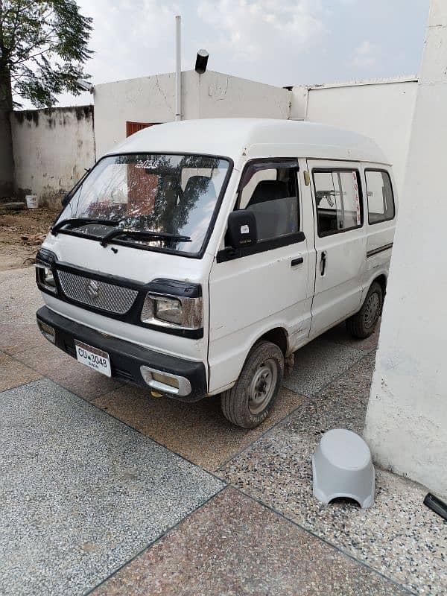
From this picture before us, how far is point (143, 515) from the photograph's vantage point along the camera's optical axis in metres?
2.54

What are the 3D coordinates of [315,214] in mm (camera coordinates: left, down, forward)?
(-739, -667, 3592)

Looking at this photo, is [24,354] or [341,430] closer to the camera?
[341,430]

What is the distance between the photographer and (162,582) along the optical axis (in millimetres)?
2137

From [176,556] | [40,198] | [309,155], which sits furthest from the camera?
[40,198]

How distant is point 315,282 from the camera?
12.1 ft

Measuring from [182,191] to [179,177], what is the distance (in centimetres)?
13

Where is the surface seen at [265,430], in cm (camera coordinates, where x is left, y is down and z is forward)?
(-32, 100, 338)

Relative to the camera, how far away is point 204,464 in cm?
297

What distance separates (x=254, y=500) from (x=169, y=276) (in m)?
1.43

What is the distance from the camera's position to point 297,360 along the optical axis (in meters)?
4.63

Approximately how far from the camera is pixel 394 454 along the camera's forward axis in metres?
2.85

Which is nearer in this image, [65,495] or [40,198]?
[65,495]

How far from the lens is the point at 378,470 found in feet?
9.55

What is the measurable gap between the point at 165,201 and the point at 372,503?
91.5 inches

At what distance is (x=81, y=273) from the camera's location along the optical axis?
303cm

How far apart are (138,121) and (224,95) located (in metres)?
1.99

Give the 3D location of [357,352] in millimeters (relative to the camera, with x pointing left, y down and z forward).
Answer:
(-1454, 592, 4836)

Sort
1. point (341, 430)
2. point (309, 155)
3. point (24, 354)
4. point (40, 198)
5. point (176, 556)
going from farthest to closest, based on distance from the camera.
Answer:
point (40, 198), point (24, 354), point (309, 155), point (341, 430), point (176, 556)

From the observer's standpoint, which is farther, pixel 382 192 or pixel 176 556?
pixel 382 192

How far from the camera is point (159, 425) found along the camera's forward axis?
3.38m

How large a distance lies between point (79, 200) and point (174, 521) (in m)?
2.44

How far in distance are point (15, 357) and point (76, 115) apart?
9.06 m
